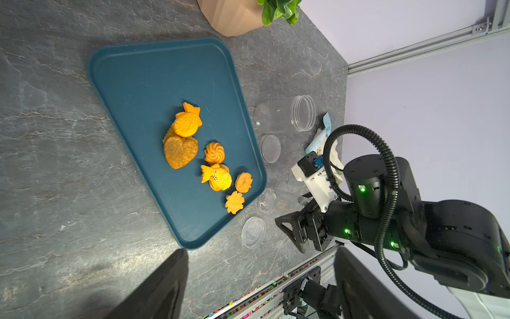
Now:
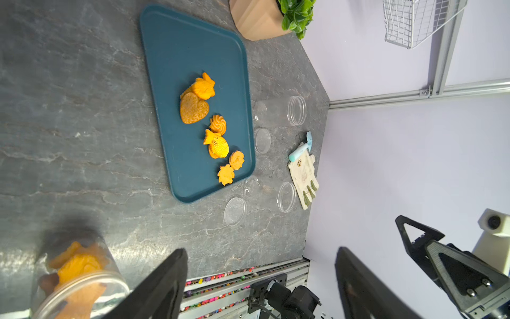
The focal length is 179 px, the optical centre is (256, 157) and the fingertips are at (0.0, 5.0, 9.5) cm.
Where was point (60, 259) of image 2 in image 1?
out of view
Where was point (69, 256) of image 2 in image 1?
out of view
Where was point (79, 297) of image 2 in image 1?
out of view
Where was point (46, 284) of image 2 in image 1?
out of view
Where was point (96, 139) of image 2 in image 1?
[84, 224]
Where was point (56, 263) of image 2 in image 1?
out of view
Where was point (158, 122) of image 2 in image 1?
[146, 179]
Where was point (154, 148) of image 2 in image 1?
[149, 206]
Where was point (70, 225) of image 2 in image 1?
[84, 310]
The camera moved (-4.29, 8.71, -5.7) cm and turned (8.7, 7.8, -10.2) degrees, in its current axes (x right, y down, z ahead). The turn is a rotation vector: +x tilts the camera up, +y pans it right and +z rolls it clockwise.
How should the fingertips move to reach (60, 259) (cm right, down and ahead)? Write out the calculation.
Match in image 1: out of view, so can't triangulate
Depth ≈ 19.3 cm
Right of the camera ≈ -21.3 cm
Down from the camera ≈ 10.3 cm
From the fingertips = (right, down, depth) - fingertips = (-21.3, 10.3, 19.3) - (0.0, 5.0, 9.5) = (-21.3, 5.3, 9.8) cm
Would the fingertips close on that exact spot? no
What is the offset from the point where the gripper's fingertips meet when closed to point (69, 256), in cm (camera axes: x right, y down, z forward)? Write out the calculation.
Match in image 1: out of view, so can't triangulate
Depth ≈ 19.0 cm
Right of the camera ≈ -20.0 cm
Down from the camera ≈ 9.9 cm
From the fingertips = (right, down, depth) - fingertips = (-20.0, 9.9, 19.0) - (0.0, 5.0, 9.5) = (-20.0, 4.9, 9.5) cm
Would the fingertips close on that exact spot? no
